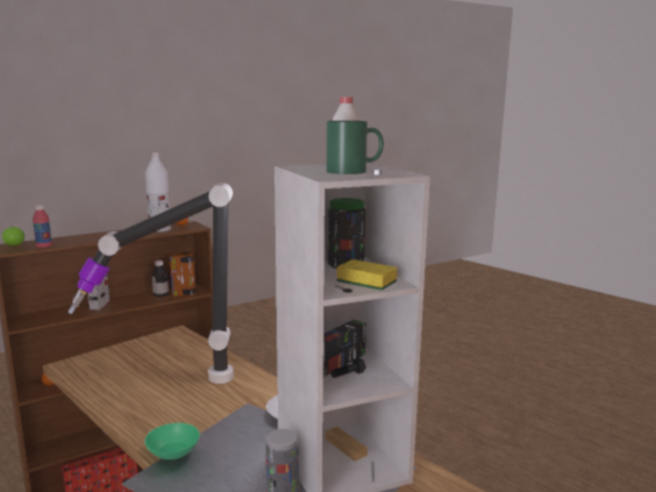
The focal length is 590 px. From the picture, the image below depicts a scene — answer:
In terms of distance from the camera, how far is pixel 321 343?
3.829 feet

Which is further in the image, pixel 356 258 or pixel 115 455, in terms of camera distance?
pixel 115 455

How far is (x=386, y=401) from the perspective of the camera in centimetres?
141.0

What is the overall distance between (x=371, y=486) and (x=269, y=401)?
0.429 metres

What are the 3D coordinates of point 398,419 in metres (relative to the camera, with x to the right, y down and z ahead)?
(0.162, 0.400, 1.363)

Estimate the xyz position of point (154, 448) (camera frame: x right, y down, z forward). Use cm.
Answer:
(-42.8, 49.9, 144.2)

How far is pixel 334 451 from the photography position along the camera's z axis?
1443mm

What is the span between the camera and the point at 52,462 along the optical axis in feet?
7.499

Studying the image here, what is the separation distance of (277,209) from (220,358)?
66.5cm

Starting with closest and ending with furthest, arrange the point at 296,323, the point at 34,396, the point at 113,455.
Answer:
1. the point at 296,323
2. the point at 34,396
3. the point at 113,455

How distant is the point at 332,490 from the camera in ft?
4.275

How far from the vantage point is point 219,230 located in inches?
66.44

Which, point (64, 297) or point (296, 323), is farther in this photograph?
point (64, 297)

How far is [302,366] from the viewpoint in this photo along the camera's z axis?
1.258 m

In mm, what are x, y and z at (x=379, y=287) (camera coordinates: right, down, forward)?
(105, 85, 1208)

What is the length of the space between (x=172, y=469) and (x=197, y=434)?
10.8 centimetres

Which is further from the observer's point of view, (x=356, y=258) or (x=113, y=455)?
(x=113, y=455)

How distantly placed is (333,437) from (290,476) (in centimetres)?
22.6

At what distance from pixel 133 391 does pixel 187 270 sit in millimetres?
798

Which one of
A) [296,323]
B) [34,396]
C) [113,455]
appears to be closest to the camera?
[296,323]

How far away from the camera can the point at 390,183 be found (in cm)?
114.3

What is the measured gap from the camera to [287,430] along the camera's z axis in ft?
4.233

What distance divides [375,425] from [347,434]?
74 mm
